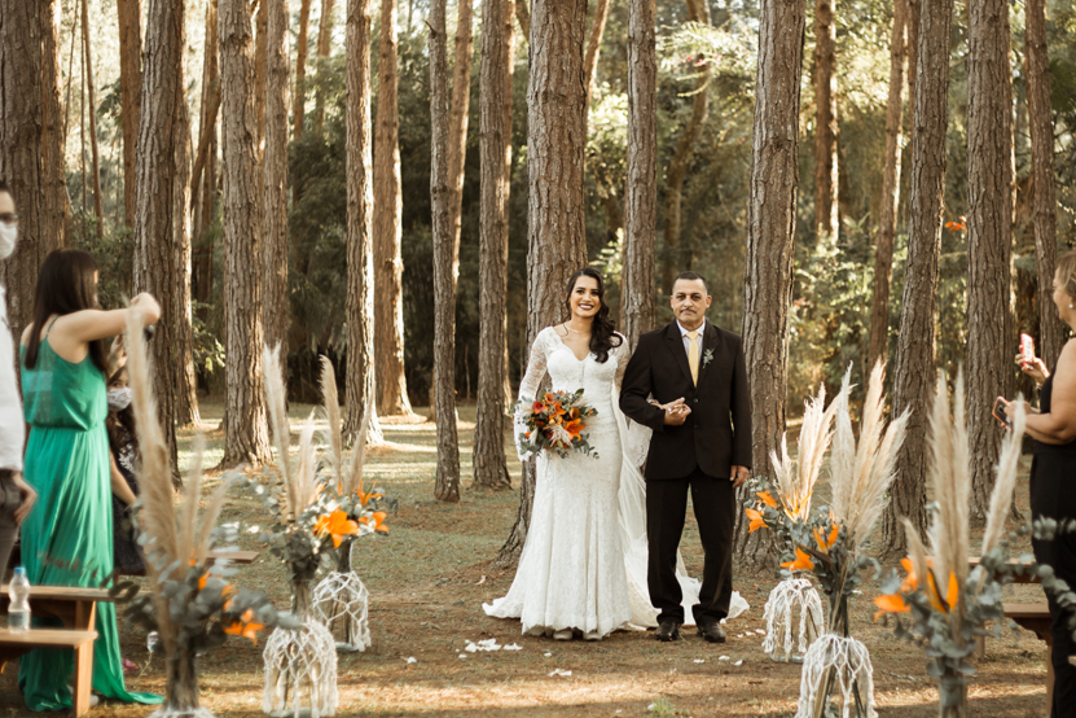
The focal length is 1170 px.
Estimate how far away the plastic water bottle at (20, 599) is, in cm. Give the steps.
Edge pixels: (19, 565), (19, 633)
True size ≈ 29.2 cm
Size in the image = 633 - 565 = 68 px
Depth = focal length · true size / size in the image = 1170 · 29.2 / 68 = 502.4 cm
